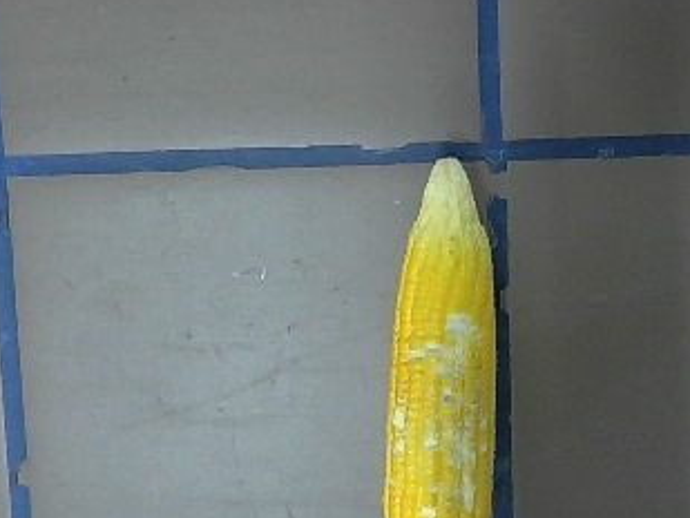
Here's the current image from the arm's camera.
Tell me if pixel (117, 389) is nearer to the camera than 100 cm. Answer: yes
Distance of pixel (380, 452) relative to pixel (280, 492) (centimeters)? Digits only. Answer: 5.4
i need the depth for pixel (380, 452)
I need it in centimeters. Digits only. Answer: 51.7
Camera distance of pixel (476, 63) (centimeters)? Digits only. Answer: 48.0
How far off is pixel (117, 389) from pixel (146, 193) (centimeters)? Digits only. Answer: 9.9
